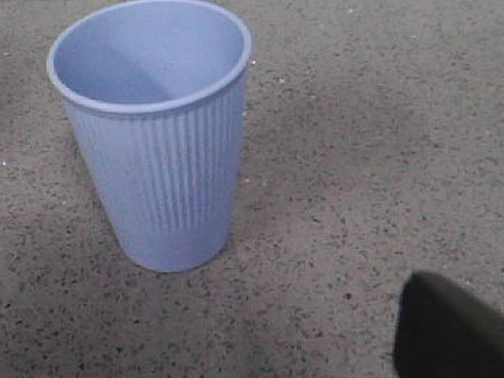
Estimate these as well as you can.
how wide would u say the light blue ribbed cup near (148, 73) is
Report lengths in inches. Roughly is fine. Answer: Around 3 in.
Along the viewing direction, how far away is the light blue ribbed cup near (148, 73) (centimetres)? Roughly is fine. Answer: Around 32 cm.
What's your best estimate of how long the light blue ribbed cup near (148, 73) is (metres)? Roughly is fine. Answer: Around 0.12 m.
